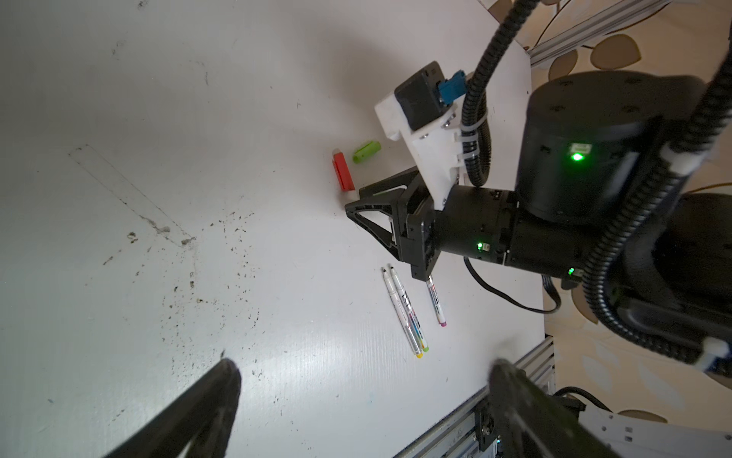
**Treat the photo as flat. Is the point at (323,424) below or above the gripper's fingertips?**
below

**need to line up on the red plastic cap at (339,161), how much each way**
2.8 cm left; 2.3 cm up

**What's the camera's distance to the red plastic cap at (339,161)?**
28.1 cm

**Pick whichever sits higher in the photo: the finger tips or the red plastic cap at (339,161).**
the red plastic cap at (339,161)

